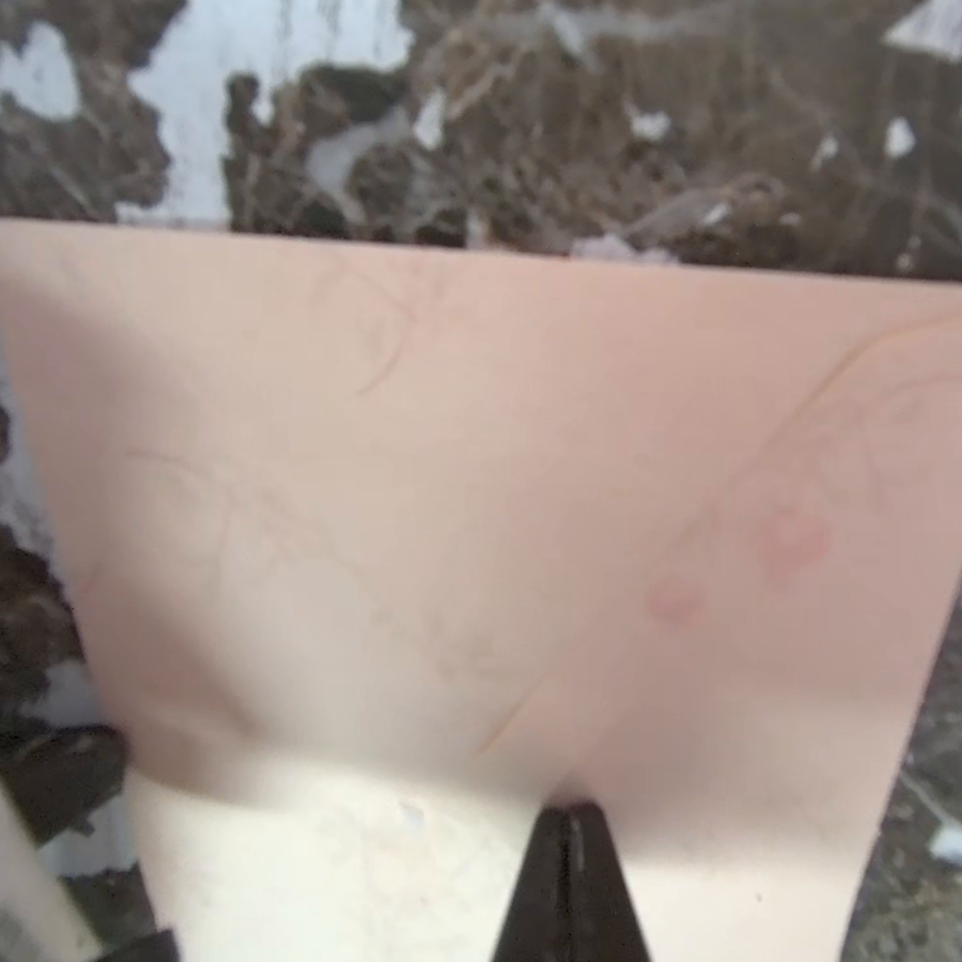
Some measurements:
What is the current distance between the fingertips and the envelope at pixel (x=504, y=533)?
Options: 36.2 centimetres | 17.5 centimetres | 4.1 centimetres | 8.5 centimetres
4.1 centimetres

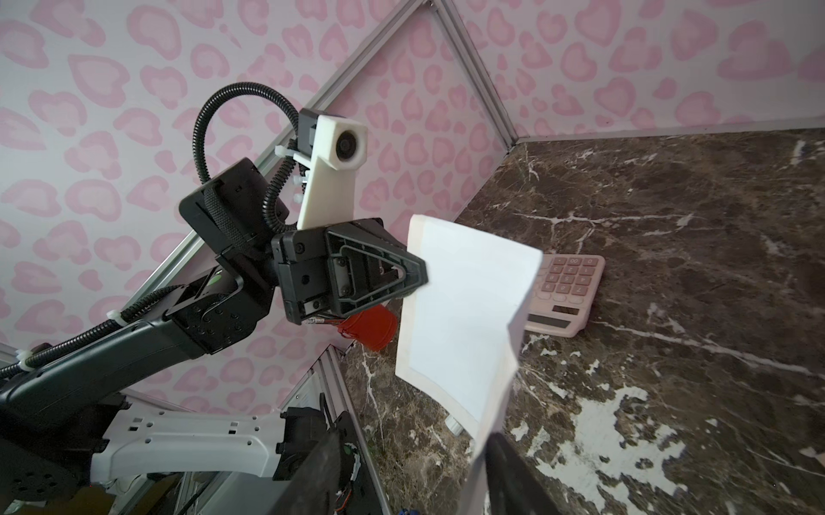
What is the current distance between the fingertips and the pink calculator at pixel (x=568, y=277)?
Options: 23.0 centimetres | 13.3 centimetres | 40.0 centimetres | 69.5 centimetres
40.0 centimetres

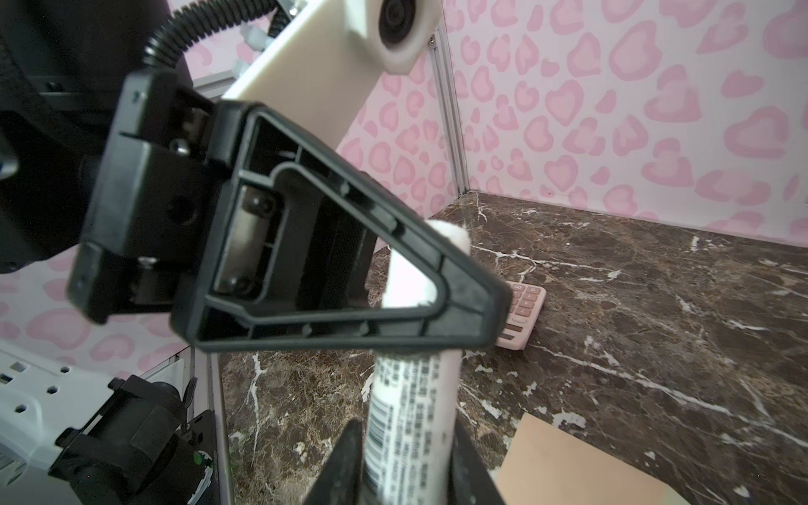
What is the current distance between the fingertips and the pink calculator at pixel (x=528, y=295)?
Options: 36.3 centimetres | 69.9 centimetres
36.3 centimetres

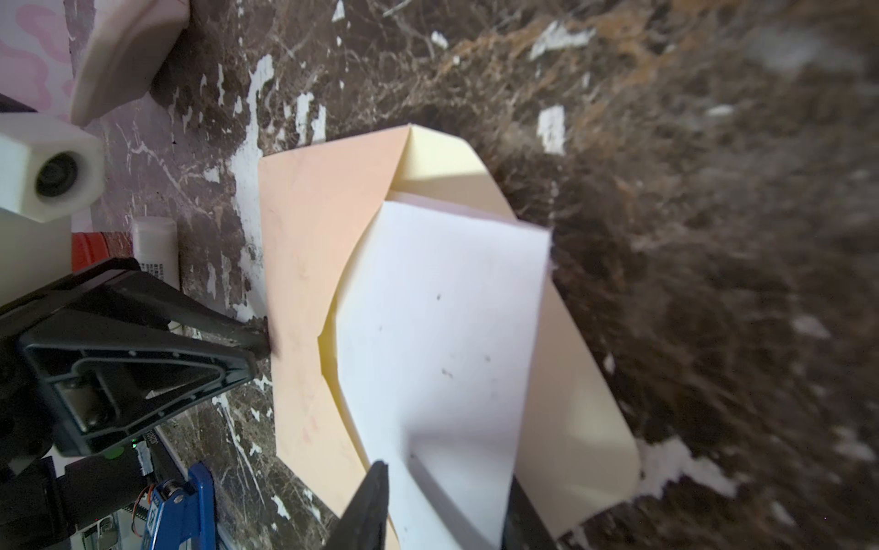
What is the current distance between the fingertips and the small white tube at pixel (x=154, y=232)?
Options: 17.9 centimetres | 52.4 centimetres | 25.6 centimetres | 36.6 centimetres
25.6 centimetres

